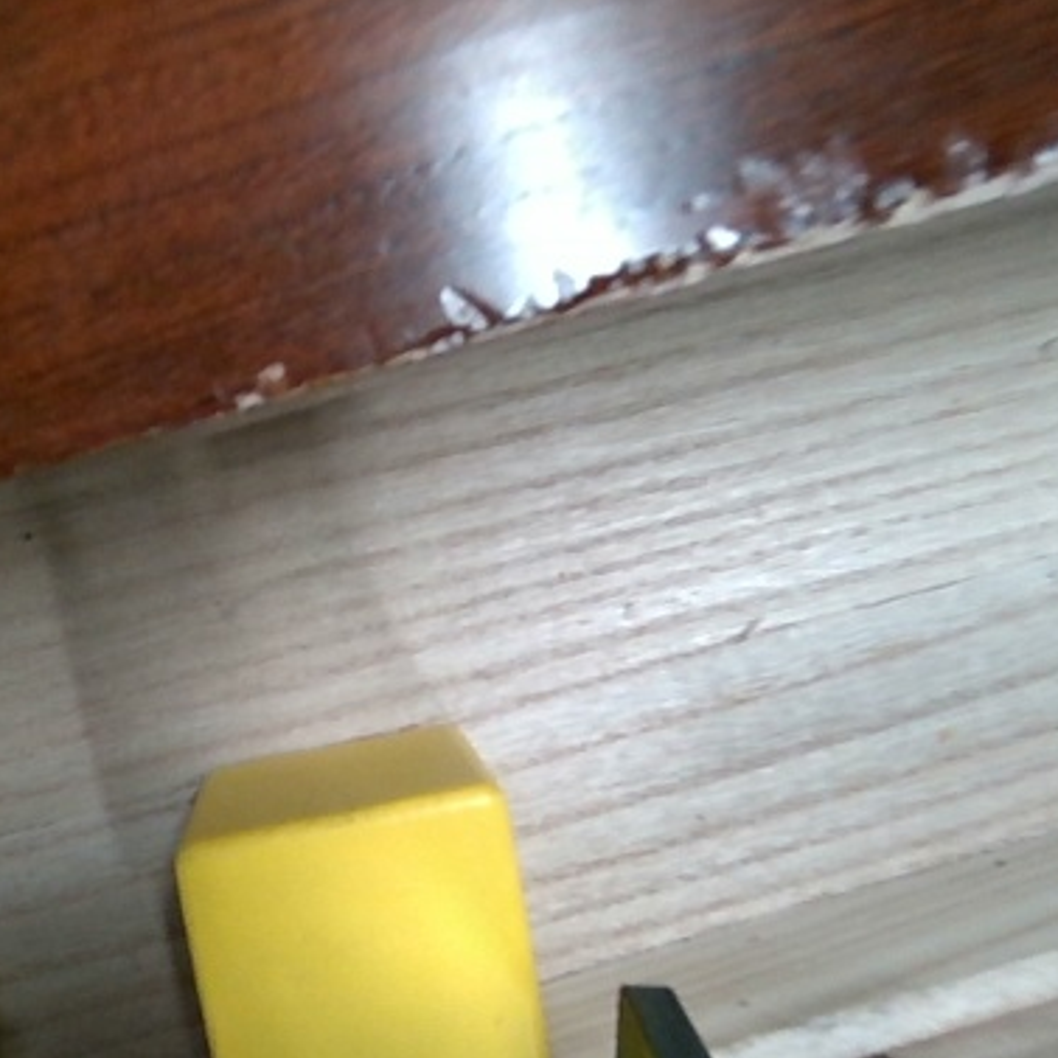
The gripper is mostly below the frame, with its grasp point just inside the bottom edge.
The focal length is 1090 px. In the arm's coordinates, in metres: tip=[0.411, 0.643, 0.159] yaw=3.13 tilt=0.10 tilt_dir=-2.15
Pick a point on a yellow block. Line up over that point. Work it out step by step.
Yellow block: at (352, 879)
Spot straight below the gripper: (308, 1008)
Error right in the picture ≈ 0.007 m
Error up in the picture ≈ 0.020 m
Picture right, in the arm's axes = (cos(yaw), sin(yaw)) = (cos(3.13), sin(3.13)) = (-1.000, 0.012)
Picture up, in the arm's axes = (-sin(yaw), cos(yaw)) = (-0.012, -1.000)
Move = error right × picture right + error up × picture up = 0.007 × (-1.000, 0.012) + 0.020 × (-0.012, -1.000) = (-0.007, -0.020) m
Goal = tip + move = (0.411, 0.643) + (-0.007, -0.020) = (0.404, 0.623) m
Distance to move = √((-0.007)² + (-0.020)²) = 0.021 m
Already lined up (within 0.02 m)? 0.021 ≥ 0.02, so no
